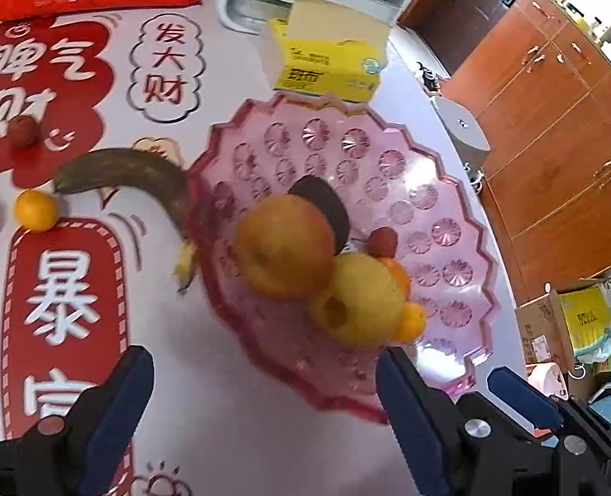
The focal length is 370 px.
Q1. What's the depth of the apple near (284, 247) in this frame? Reply in plain English.
A1. About 0.208 m from the camera.

Q2. Not the pixel distance, the real one: how far is the printed tablecloth near (71, 307) from the browned banana near (137, 181)? Reply in plain English.
A2. Just about 0.109 m.

Q3. Going by depth from the camera, is the pink fruit dish near (457, 191) the nearer one relative to the browned banana near (137, 181)? True or false?
A3. false

Q4. The yellow tissue box near (329, 61) is how far from the camera? Reply in plain English.
A4. Its depth is about 0.386 m.

Q5. the depth at the printed tablecloth near (71, 307)? Reply in plain English.
A5. About 0.217 m from the camera.

Q6. For my depth test, please say which of pixel (523, 146) and the yellow pear near (359, 301) is the farther object. Reply in plain English.
A6. Pixel (523, 146), by depth.

Q7. What's the depth of pixel (18, 123) in this frame? Reply in plain English.
A7. It's 0.228 m away.

